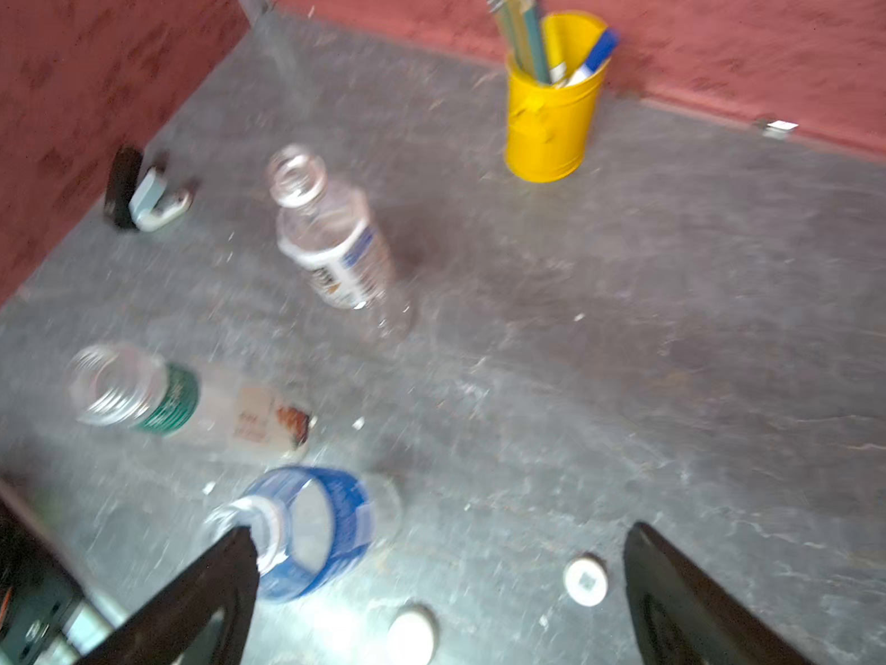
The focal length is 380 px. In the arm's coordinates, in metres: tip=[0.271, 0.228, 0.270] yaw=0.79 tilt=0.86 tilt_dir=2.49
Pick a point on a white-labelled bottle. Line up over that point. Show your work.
White-labelled bottle: at (145, 393)
Spot straight below the gripper: (480, 513)
Offset right in the picture: about -0.176 m
Offset up in the picture: about 0.061 m
Picture right, in the arm's axes = (cos(yaw), sin(yaw)) = (cos(0.79), sin(0.79)) = (0.704, 0.710)
Picture up, in the arm's axes = (-sin(yaw), cos(yaw)) = (-0.710, 0.704)
Move = offset right * picture right + offset up * picture up = -0.176 * (0.704, 0.710) + 0.061 * (-0.710, 0.704) = (-0.167, -0.082) m
New position = tip + move = (0.271, 0.228) + (-0.167, -0.082) = (0.104, 0.146) m
Length of the move = sqrt((-0.167)^2 + (-0.082)^2) = 0.186 m
Lined up before moving (within 0.02 m)? 0.186 >= 0.02, so no
